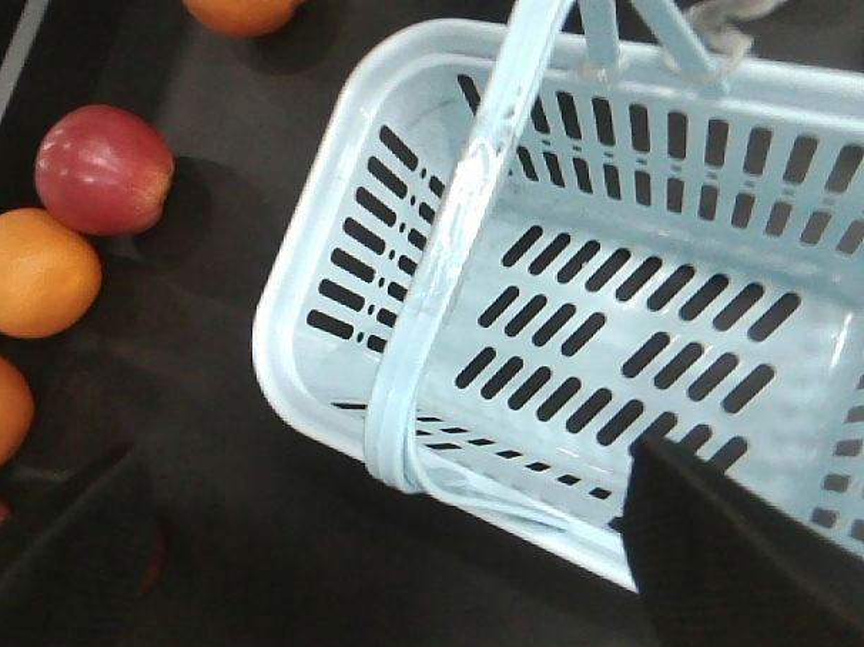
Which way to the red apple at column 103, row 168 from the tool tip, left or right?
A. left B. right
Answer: A
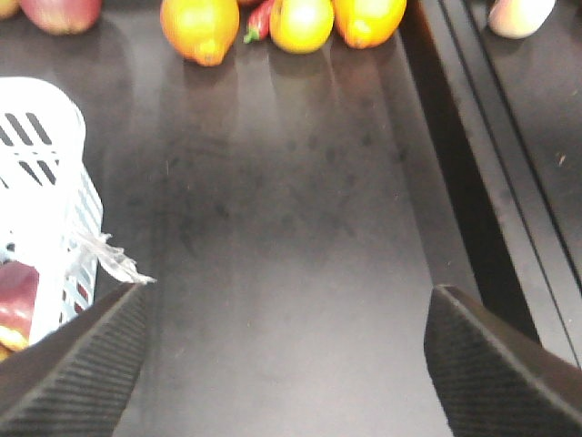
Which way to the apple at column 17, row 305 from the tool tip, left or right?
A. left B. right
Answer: A
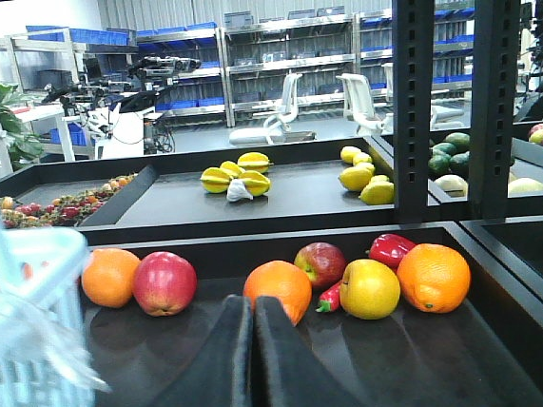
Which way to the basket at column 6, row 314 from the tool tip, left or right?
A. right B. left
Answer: B
